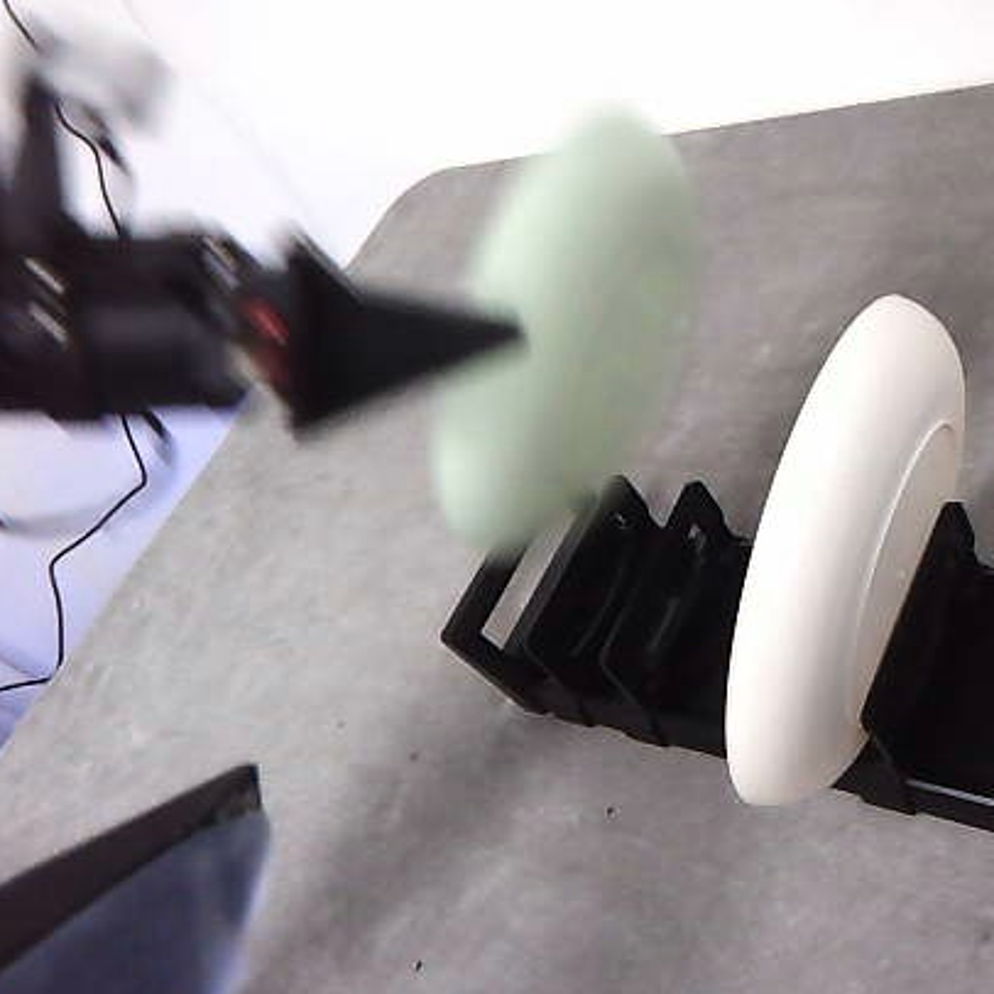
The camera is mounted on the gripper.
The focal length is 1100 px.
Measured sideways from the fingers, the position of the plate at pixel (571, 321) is 1.2 inches to the left.
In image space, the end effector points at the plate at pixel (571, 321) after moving up.
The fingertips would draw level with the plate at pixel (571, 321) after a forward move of 11.5 inches.
